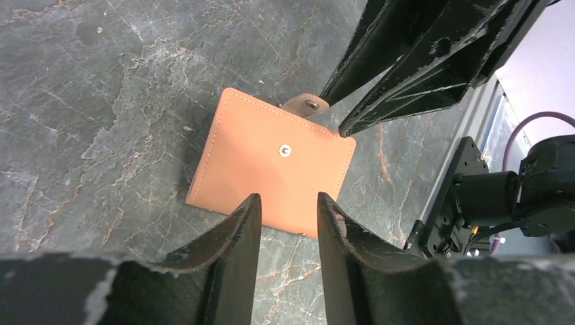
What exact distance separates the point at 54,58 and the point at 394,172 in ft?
0.96

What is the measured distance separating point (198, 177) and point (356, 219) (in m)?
0.15

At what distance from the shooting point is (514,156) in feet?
1.71

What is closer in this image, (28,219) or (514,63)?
(28,219)

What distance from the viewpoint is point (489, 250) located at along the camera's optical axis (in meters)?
0.41

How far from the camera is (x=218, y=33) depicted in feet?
0.71

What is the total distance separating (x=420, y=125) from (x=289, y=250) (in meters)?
0.24

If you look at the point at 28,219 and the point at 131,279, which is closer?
the point at 131,279

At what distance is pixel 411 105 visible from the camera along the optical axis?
0.637 feet

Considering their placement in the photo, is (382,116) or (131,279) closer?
(131,279)

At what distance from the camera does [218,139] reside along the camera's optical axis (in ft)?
0.57

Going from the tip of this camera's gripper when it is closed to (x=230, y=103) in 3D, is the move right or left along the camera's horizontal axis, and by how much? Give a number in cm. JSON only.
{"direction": "left", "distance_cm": 3.5}

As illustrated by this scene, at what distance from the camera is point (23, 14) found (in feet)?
0.50

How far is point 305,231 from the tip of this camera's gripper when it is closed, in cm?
7.2

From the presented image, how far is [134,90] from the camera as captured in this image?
0.583 ft

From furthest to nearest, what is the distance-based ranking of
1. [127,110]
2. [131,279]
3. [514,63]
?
[514,63] > [127,110] > [131,279]

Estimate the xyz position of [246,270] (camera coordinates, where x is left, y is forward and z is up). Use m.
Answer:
(0.014, 0.093, -0.034)

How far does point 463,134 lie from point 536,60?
218mm

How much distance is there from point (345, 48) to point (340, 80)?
12.5 cm

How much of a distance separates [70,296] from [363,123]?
0.18 metres

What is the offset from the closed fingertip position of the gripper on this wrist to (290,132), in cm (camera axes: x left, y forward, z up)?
(-0.1, 4.7, 3.9)

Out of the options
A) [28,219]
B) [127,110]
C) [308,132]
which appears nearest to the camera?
[28,219]

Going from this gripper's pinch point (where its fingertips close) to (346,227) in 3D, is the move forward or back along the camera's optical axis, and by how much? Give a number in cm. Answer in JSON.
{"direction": "back", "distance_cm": 5.2}

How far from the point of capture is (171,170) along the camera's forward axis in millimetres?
182

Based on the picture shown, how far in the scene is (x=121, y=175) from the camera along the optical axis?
166mm

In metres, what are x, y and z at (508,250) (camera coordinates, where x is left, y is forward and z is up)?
(-0.323, 0.433, -0.129)

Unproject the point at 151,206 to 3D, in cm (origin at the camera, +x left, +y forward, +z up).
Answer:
(8.3, 17.3, -2.5)
